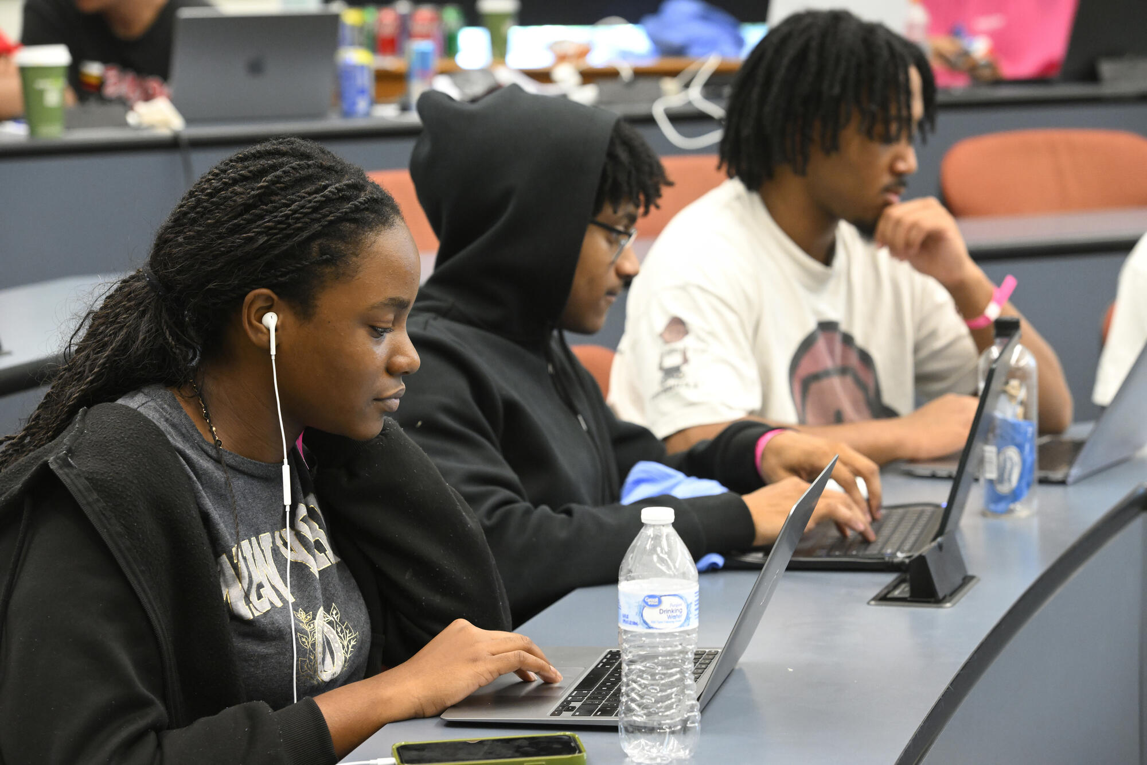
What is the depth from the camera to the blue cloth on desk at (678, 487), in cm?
397.3
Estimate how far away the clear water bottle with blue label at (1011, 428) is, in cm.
397.7
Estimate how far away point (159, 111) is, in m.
4.804
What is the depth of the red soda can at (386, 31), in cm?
582.3
